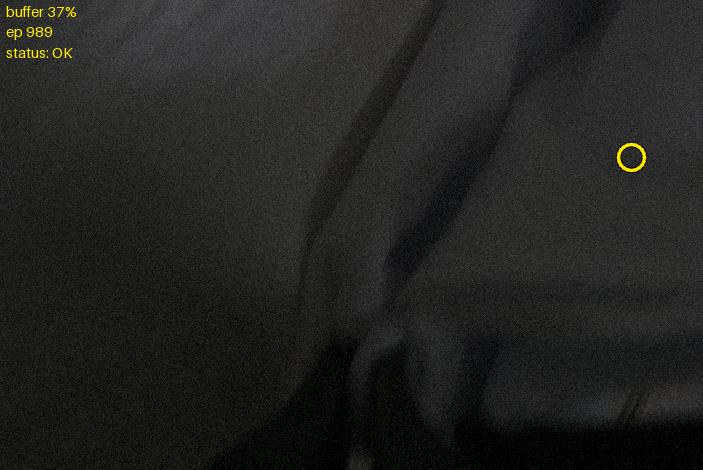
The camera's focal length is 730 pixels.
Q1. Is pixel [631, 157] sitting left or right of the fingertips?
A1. right

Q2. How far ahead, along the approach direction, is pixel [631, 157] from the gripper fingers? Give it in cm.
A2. 3.5 centimetres

